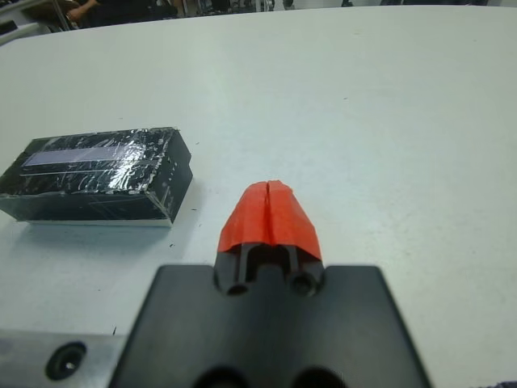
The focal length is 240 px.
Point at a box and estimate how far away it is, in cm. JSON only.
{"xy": [89, 212], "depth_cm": 14.1}
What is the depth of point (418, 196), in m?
0.147
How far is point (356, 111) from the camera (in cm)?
21.6
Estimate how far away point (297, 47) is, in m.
0.346
